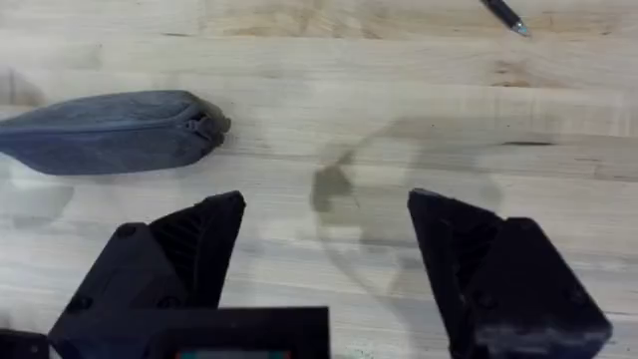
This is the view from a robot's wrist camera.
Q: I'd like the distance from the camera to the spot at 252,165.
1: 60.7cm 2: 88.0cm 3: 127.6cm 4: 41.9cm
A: 4: 41.9cm
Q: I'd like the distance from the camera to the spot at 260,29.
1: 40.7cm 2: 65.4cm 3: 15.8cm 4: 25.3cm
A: 1: 40.7cm
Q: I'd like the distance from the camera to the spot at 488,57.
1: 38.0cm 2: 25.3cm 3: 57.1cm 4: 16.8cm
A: 1: 38.0cm
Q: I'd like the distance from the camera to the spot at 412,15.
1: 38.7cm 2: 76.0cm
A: 1: 38.7cm
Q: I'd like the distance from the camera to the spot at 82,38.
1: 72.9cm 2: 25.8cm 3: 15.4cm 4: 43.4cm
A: 4: 43.4cm
